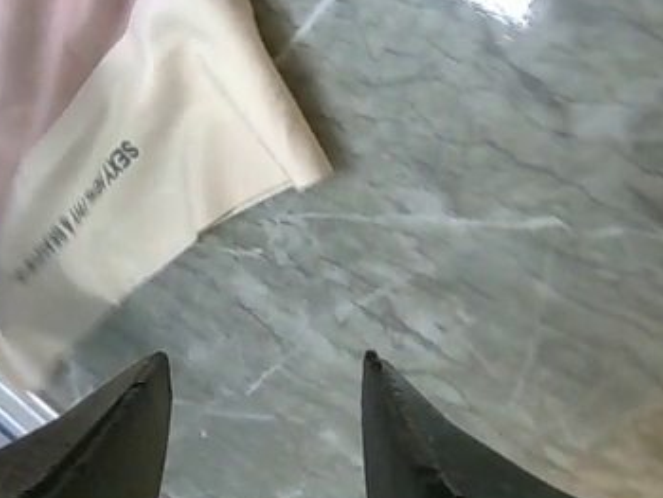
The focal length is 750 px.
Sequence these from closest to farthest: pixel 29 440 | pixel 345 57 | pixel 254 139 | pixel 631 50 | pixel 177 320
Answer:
pixel 29 440
pixel 631 50
pixel 345 57
pixel 254 139
pixel 177 320

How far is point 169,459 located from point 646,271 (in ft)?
0.853

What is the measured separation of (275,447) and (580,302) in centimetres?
15.9

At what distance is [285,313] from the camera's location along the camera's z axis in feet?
0.887

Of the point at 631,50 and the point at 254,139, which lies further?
the point at 254,139

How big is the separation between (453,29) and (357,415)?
148 mm

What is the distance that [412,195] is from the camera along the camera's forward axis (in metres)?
0.218

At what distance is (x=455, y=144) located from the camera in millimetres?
202

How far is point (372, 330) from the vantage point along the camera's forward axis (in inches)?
9.89

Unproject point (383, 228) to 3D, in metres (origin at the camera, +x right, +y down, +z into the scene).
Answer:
(0.015, -0.006, 0.228)

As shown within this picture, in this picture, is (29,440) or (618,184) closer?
(29,440)

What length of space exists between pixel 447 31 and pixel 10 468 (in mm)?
147

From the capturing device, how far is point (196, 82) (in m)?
0.239

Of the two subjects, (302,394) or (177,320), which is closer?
(302,394)

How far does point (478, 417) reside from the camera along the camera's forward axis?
0.802 ft

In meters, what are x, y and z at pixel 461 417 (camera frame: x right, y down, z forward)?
(0.043, 0.056, 0.249)

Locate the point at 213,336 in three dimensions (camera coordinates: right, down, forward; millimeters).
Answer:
(-48, 35, 300)

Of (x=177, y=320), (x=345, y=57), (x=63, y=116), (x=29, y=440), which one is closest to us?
(x=29, y=440)

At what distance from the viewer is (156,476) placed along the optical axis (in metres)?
0.131

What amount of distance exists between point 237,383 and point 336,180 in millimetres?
116

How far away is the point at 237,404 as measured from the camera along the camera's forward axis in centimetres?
31.4

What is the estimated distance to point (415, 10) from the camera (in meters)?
0.191

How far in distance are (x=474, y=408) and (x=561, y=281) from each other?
6.0 centimetres
